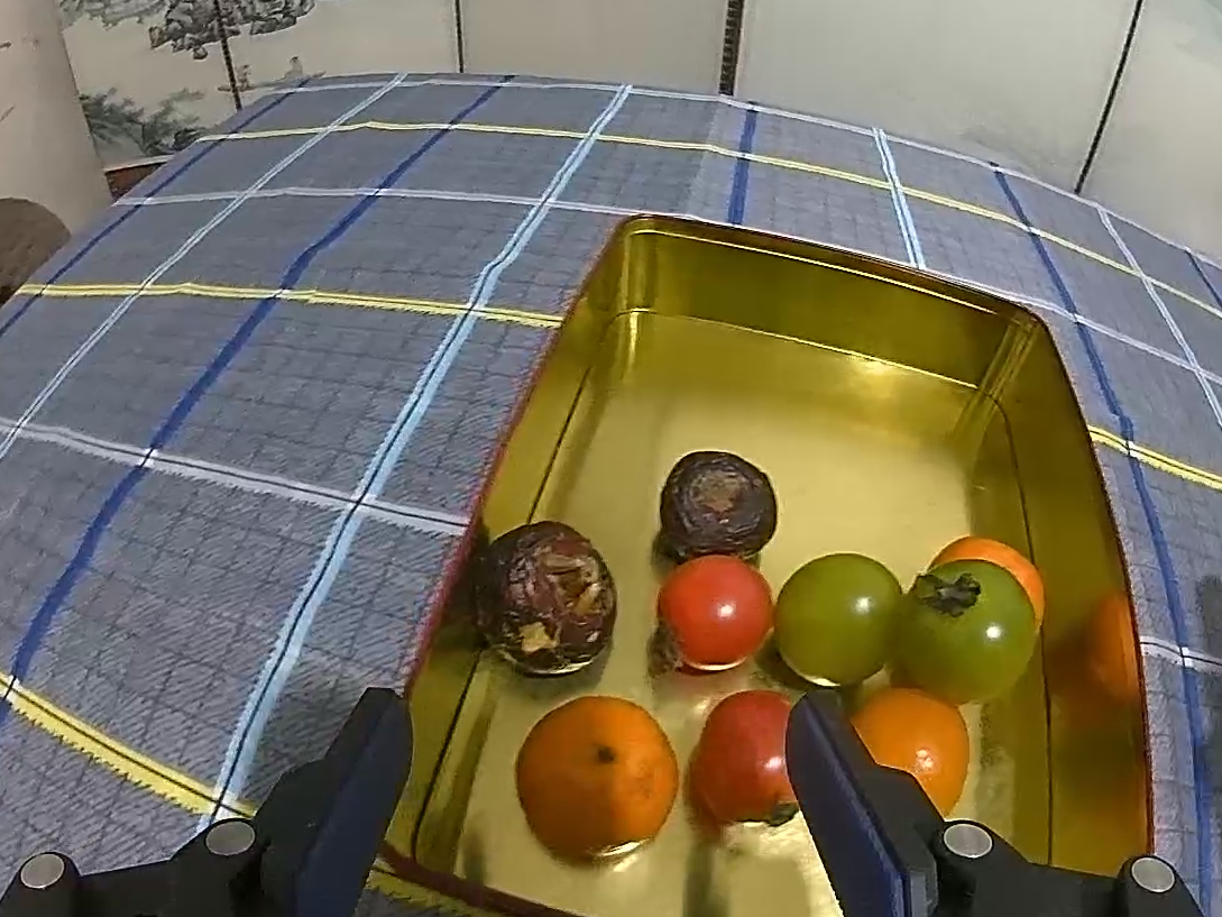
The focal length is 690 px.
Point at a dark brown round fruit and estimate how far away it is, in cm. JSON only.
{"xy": [545, 597], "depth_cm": 16.8}
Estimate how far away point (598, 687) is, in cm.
18.6
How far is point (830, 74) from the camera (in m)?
0.687
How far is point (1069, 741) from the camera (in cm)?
15.9
